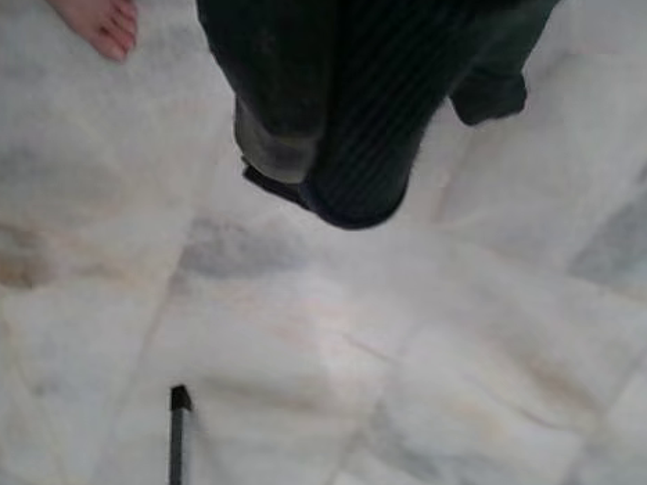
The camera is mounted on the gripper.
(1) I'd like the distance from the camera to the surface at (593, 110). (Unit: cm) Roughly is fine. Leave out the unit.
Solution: 64
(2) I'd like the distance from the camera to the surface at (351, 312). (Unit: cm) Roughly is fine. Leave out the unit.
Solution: 73
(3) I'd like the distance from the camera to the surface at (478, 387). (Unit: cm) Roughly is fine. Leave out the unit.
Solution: 75
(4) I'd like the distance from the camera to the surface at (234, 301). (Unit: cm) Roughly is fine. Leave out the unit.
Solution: 74
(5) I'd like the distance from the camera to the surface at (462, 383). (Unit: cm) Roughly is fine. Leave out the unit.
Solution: 75
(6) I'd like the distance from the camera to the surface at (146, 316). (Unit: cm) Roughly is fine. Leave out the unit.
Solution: 75
